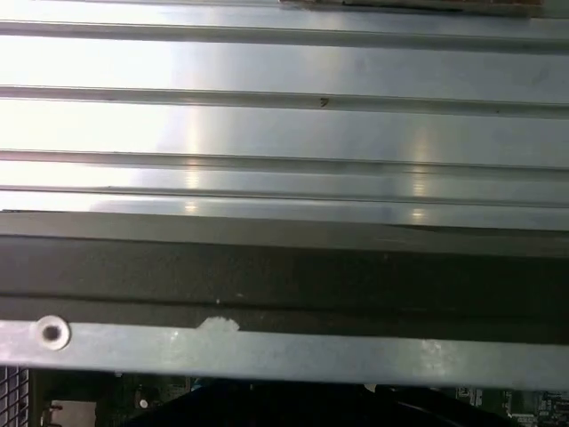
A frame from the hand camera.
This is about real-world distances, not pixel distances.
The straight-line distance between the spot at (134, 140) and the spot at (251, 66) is nine centimetres.
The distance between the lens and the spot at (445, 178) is twenty-three centimetres.
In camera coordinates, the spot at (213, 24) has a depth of twenty-two centimetres.
